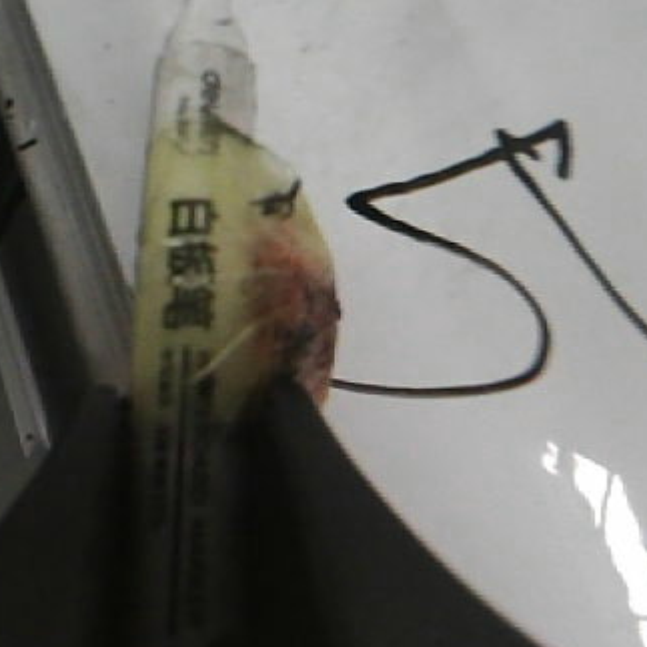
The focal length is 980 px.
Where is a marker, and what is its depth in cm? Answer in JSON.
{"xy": [237, 297], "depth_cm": 11.9}
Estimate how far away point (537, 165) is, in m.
0.233
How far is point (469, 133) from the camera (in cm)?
23.9
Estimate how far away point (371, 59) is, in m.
0.251
